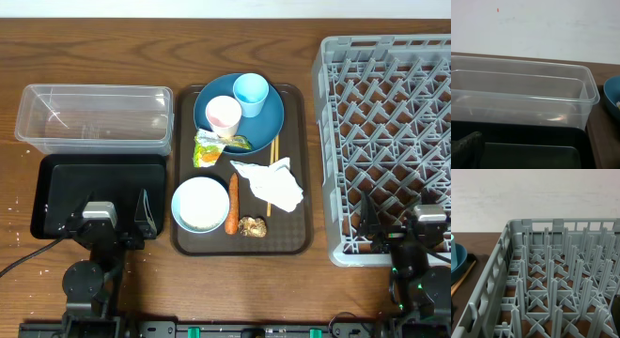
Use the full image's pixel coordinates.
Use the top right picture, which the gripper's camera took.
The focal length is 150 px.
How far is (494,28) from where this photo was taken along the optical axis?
1.909ft

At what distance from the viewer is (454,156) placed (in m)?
0.075

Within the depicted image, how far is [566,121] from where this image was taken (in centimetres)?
26.5

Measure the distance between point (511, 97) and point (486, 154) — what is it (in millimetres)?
107

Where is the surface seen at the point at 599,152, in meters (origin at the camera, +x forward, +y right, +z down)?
(0.255, 0.113, 0.121)

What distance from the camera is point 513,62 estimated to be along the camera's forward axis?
356 mm

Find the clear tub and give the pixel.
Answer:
(504, 94)

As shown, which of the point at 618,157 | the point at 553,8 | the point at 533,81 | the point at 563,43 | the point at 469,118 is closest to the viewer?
the point at 618,157

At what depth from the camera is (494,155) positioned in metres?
0.260

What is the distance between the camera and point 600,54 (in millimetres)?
571

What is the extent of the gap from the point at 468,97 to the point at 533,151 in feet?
0.453

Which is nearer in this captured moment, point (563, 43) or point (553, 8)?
point (553, 8)

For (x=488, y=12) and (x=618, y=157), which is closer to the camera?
(x=618, y=157)

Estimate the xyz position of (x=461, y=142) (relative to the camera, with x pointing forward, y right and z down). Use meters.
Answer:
(0.082, -0.036, 0.029)

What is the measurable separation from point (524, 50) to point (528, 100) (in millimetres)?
400

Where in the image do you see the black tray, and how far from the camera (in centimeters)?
[527,140], 27.1 centimeters

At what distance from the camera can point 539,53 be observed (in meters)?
0.604

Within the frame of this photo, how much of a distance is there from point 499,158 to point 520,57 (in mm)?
426

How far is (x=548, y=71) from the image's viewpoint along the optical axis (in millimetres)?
352
